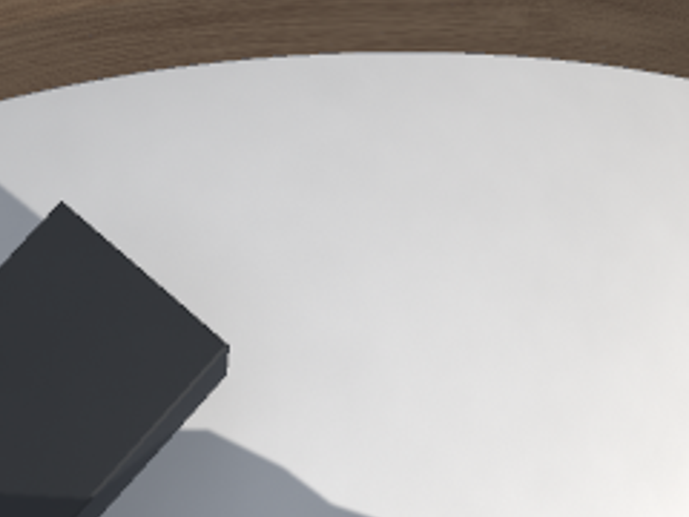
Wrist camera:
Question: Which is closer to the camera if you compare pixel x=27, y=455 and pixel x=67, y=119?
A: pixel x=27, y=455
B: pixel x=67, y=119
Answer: A

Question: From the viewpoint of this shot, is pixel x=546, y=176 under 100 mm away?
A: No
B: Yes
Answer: A

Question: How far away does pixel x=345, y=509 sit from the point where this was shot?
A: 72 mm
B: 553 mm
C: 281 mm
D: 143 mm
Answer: D

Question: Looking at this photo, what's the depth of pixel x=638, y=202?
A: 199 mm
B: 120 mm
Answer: A

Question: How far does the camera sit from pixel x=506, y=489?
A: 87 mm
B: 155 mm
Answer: B

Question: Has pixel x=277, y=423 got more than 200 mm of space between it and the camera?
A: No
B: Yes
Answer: A

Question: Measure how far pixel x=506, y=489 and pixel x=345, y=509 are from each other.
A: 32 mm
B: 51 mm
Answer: B

